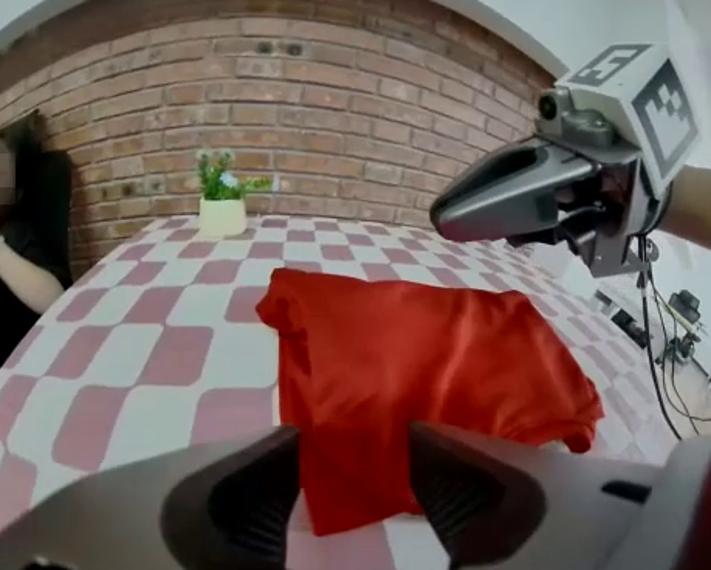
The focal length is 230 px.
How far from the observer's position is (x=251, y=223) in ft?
1.82

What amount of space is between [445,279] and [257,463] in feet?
1.45

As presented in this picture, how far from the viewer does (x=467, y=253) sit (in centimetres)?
62.4

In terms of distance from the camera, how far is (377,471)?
0.14m

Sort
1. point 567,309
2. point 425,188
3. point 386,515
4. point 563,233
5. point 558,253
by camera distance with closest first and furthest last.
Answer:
point 386,515 < point 563,233 < point 567,309 < point 425,188 < point 558,253

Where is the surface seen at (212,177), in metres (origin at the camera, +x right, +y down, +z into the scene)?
(-0.281, -0.221, 0.415)

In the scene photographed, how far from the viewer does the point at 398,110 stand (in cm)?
57.3

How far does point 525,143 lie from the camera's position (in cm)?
14.5

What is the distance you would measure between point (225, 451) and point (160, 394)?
0.17 m

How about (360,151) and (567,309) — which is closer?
(567,309)

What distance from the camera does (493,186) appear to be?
0.13 metres

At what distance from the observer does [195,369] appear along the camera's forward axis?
0.18 m

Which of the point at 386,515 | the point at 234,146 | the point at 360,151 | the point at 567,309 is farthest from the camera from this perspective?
the point at 360,151

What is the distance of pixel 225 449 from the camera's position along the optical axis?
5.7 cm

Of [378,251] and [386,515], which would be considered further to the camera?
[378,251]

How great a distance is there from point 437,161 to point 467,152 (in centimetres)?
11.0

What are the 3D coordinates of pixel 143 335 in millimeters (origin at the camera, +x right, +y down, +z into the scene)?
(-235, 49, 204)

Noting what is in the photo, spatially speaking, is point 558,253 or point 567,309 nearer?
point 567,309

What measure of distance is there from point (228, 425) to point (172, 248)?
396mm

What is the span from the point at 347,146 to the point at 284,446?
0.68 metres

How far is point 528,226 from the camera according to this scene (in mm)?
127

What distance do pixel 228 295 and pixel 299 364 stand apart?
157mm

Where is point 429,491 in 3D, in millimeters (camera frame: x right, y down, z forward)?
(29, 80, 69)
